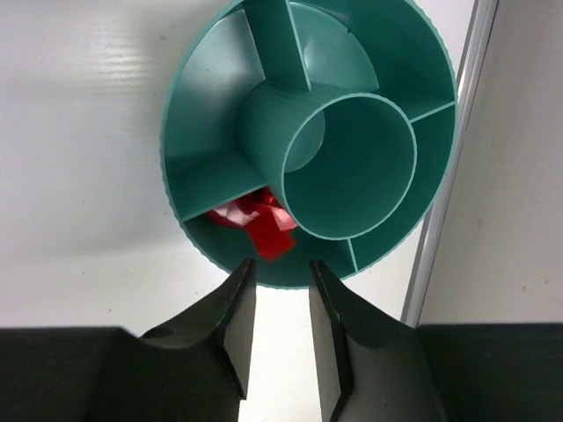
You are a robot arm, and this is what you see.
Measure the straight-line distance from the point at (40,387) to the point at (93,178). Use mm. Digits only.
219

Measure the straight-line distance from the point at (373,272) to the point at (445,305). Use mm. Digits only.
144

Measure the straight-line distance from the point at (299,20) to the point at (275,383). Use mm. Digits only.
327

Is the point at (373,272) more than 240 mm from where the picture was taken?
Yes

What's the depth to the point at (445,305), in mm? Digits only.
413

